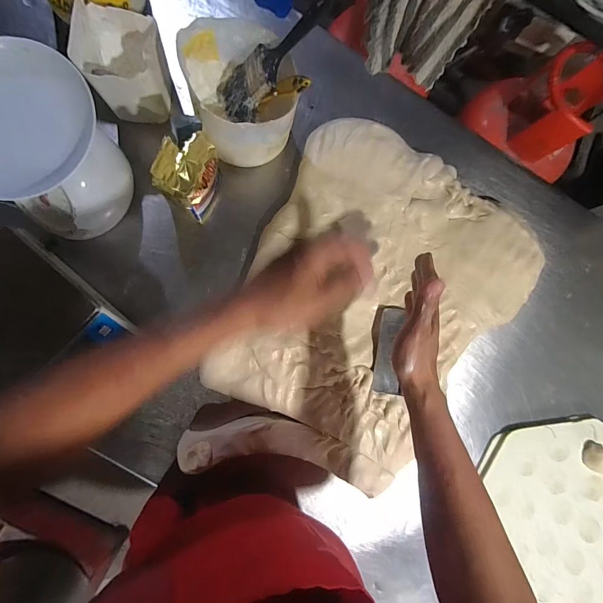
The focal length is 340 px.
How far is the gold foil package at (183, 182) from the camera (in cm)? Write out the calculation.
Edge pixels: (198, 130), (199, 222)
True span ≈ 14.2 cm
Apparent span = sqrt((199 - 198)^2 + (222 - 130)^2) = 92 px
Depth = focal length * true span / apparent span = 340 * 14.2 / 92 = 52.5 cm
